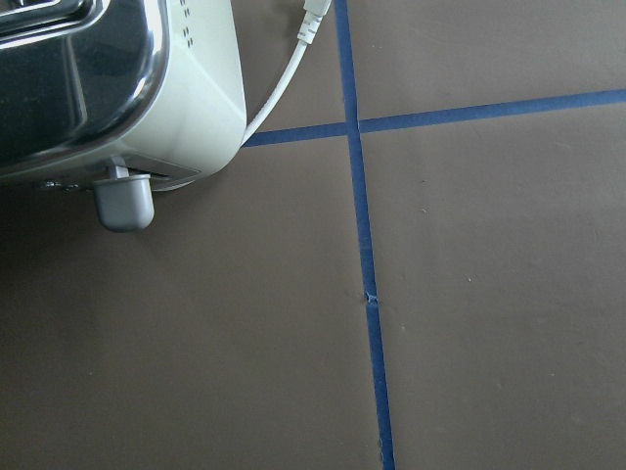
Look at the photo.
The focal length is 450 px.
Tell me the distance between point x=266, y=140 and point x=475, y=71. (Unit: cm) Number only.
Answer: 16.3
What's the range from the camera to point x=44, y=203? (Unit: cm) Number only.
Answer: 36.3
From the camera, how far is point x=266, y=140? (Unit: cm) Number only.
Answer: 34.9
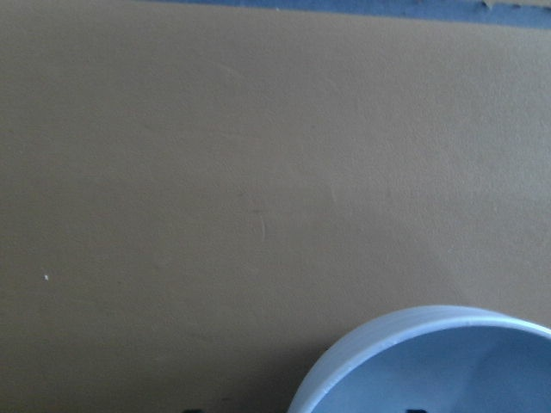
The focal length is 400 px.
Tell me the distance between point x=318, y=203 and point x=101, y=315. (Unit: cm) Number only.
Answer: 11.1
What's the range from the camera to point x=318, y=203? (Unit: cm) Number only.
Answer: 18.1
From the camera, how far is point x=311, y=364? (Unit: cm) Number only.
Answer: 18.9
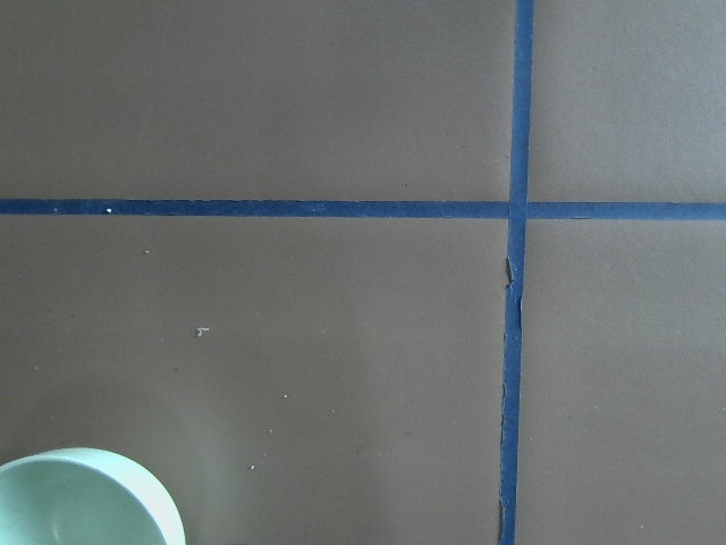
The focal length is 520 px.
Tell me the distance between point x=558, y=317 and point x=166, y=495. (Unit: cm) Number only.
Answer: 25.9
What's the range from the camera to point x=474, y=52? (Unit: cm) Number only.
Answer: 31.0
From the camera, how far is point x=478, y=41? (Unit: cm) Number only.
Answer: 31.0
